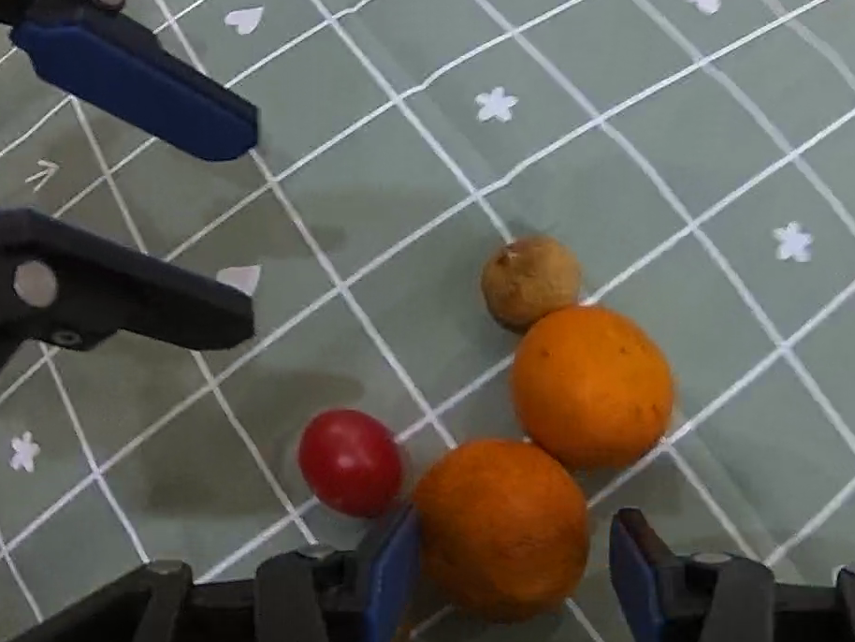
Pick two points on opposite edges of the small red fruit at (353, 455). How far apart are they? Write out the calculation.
Real span: about 2.6 cm
Edges: (324, 504), (376, 420)
Span in the image = sqrt((376 - 324)^2 + (504 - 420)^2) = 99 px
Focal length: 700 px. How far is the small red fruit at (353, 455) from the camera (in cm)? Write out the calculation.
Depth = focal length * real span / span in the image = 700 * 2.6 / 99 = 18.4 cm
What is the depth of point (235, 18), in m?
0.230
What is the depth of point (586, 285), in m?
0.209
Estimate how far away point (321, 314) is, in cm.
20.5
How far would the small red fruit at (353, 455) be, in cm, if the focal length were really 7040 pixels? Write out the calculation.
Depth = focal length * real span / span in the image = 7040 * 2.6 / 99 = 184.9 cm
